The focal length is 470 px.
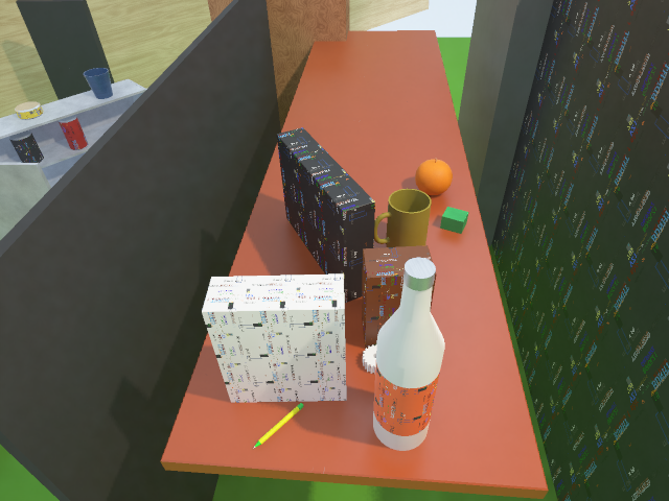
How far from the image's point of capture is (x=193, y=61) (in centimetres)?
114.5

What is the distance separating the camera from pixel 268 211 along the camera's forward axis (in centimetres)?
103.9

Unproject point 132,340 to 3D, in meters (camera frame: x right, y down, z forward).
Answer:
(-0.388, 0.174, 0.896)

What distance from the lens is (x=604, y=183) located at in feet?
3.796

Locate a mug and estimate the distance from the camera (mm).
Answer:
[406,222], 856 mm

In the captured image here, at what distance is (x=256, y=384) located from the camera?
653 millimetres

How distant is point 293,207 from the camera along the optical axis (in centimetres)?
93.9

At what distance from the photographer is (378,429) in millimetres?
621

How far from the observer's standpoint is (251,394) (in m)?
0.669

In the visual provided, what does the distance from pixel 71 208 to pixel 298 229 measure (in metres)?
0.410

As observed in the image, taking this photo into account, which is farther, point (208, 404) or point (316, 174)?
point (316, 174)

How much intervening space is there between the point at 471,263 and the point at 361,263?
24.6 centimetres

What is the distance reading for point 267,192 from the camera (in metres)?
1.095

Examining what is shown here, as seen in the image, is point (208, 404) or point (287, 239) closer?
point (208, 404)

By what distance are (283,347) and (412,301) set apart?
20.7 centimetres

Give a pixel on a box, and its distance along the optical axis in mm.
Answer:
[326, 208], 755 mm

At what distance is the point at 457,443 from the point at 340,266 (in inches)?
12.62

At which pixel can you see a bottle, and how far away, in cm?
[408, 362], 49.9 cm

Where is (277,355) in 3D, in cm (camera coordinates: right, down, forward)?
(-7.4, 13.7, 60.9)
